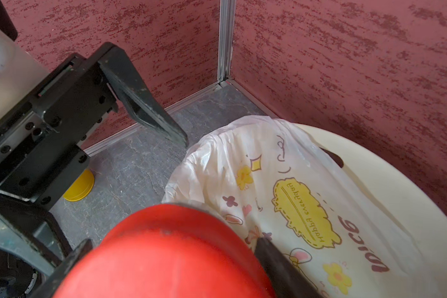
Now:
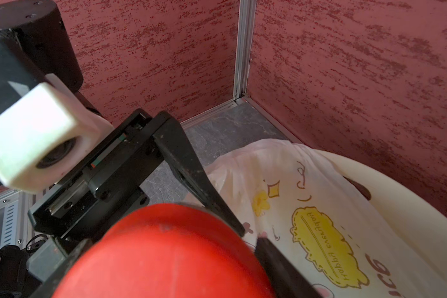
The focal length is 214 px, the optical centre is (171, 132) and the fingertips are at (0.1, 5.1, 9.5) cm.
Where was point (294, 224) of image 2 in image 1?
[275, 195]
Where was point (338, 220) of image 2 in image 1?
[315, 188]
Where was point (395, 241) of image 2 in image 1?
[364, 202]
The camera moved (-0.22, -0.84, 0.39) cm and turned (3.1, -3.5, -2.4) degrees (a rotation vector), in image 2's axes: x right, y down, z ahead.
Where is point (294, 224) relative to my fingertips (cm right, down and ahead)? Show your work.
In image 1: (275, 195)
Lens distortion: small
Corrected for the turn = (275, 195) rotated by (-3.1, 3.5, 2.4) degrees = (291, 215)
Parallax in y = 215 - 224 = -9 px, too small to triangulate
Depth ≈ 29.2 cm
Right of the camera ≈ 16.8 cm
Down from the camera ≈ 11.7 cm
From the fingertips = (right, down, depth) - fingertips = (16.8, 11.7, 29.2) - (0.1, 5.1, 9.5) = (16.7, 6.6, 19.7) cm
Would the fingertips close on that exact spot? no
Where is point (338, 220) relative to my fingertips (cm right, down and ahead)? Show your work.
In image 1: (315, 188)
Lens distortion: small, but non-square pixels can throw off triangulation
Depth ≈ 25.1 cm
Right of the camera ≈ 19.6 cm
Down from the camera ≈ 9.7 cm
From the fingertips = (right, down, depth) - fingertips = (19.6, 9.7, 25.1) - (0.1, 5.1, 9.5) = (19.5, 4.6, 15.6) cm
Would the fingertips close on that exact spot? no
